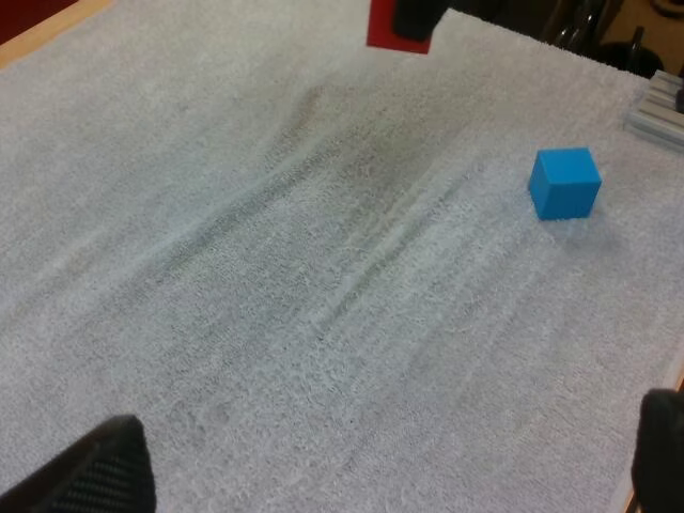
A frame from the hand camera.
Looking at this photo, what's the depth of the blue cube located at (565, 182), in inches? Tell me briefly.
The camera is separated from the blue cube located at (565, 182) by 18.7 inches.
Looking at this photo, what's the depth of the surface at (125, 353), in inches? Tell me briefly.
The camera is separated from the surface at (125, 353) by 16.7 inches.
Looking at this photo, what's the depth of the surface at (103, 319), in inches? Tell me briefly.
The camera is separated from the surface at (103, 319) by 17.3 inches.
Looking at this photo, what's the depth of the surface at (438, 218), in inches? Tell me briefly.
The camera is separated from the surface at (438, 218) by 19.6 inches.
Looking at this photo, what's the depth of the surface at (601, 96), in inches? Tell me briefly.
The camera is separated from the surface at (601, 96) by 22.9 inches.
Looking at this photo, what's the depth of the surface at (661, 35), in inches? Tell me briefly.
The camera is separated from the surface at (661, 35) by 50.8 inches.
Tell me the distance from the viewpoint to the surface at (599, 332). Give it in inches. Tell me briefly.
The surface at (599, 332) lies at roughly 17.1 inches from the camera.
What's the depth to the surface at (267, 306), in inches? Tell me briefly.
The depth of the surface at (267, 306) is 17.6 inches.
